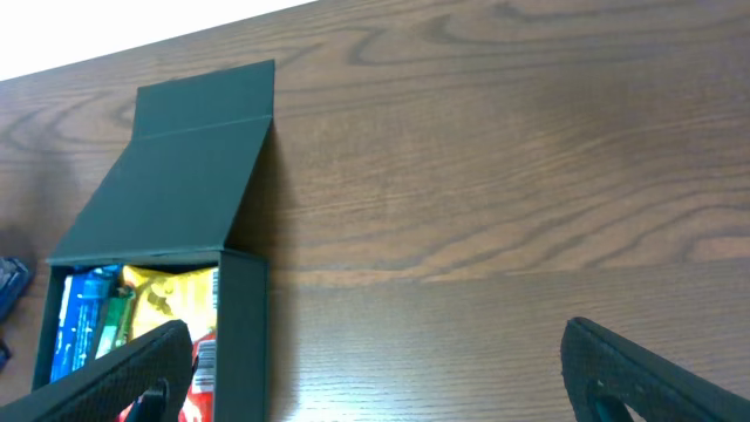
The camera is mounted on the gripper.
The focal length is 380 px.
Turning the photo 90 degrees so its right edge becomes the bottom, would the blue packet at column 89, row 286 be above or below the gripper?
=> Above.
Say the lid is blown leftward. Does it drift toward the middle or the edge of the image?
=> The edge.
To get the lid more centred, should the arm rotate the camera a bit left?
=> Yes.
